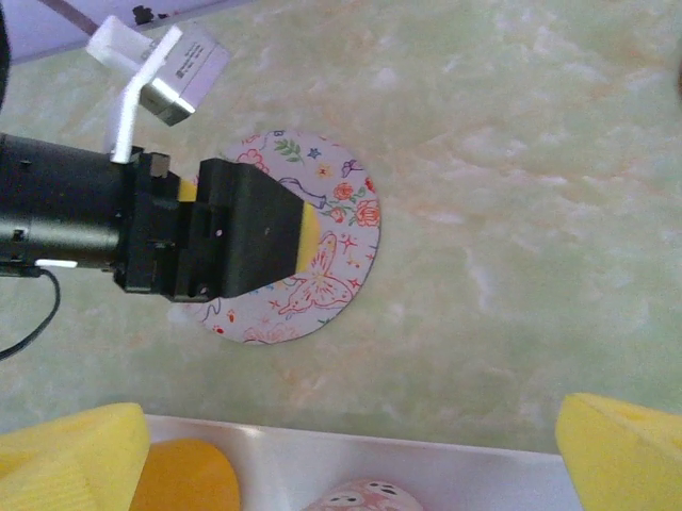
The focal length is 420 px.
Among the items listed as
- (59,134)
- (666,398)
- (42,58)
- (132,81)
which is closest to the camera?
(132,81)

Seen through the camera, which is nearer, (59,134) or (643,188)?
(643,188)

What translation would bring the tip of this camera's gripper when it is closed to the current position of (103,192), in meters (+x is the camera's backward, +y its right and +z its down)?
(-0.079, -0.102, -0.063)

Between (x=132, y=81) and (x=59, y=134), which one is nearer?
(x=132, y=81)

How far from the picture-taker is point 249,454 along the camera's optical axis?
0.901 feet

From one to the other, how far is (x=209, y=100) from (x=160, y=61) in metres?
0.205

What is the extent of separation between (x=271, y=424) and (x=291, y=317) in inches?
2.86

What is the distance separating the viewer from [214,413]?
0.968ft

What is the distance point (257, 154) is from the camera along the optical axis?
0.344m

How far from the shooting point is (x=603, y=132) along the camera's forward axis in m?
0.260

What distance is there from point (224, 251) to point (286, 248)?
0.098 feet

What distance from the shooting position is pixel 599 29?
0.280 m

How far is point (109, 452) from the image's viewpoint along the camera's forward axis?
0.264ft

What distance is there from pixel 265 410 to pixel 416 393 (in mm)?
104

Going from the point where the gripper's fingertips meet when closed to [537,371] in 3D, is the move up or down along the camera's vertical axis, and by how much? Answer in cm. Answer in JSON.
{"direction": "down", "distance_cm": 2.9}

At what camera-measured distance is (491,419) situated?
237 millimetres

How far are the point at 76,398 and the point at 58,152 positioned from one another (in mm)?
253

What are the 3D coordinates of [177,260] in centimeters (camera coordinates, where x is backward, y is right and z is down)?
(-17.5, -7.0, 0.2)

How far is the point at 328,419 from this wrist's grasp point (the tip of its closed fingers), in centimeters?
18.8

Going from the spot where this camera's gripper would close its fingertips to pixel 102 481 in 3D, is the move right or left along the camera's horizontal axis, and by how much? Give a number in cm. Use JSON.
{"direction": "left", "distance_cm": 4.8}

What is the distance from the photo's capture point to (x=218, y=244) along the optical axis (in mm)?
183

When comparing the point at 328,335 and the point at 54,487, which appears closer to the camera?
the point at 54,487

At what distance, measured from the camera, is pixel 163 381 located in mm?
316

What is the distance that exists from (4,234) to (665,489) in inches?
8.18

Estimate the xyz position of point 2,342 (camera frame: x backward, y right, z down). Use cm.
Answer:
(-38.5, -32.0, 8.1)

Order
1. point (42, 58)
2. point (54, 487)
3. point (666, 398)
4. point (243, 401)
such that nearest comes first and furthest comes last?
1. point (54, 487)
2. point (666, 398)
3. point (243, 401)
4. point (42, 58)

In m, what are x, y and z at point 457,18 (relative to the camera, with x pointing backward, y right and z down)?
(-0.319, 0.088, -0.185)
